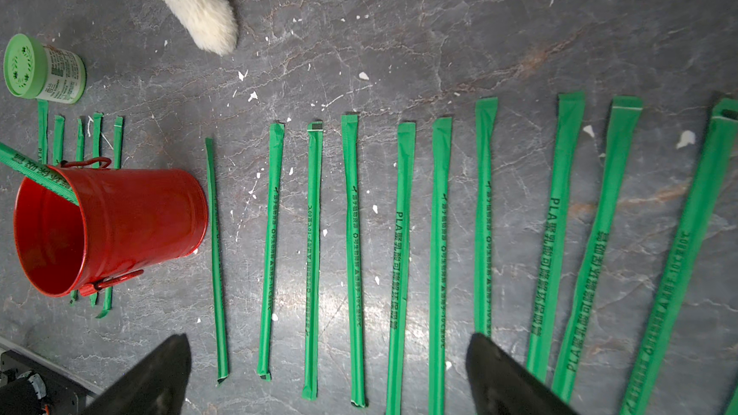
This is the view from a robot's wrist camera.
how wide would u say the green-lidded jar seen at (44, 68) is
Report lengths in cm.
6.0
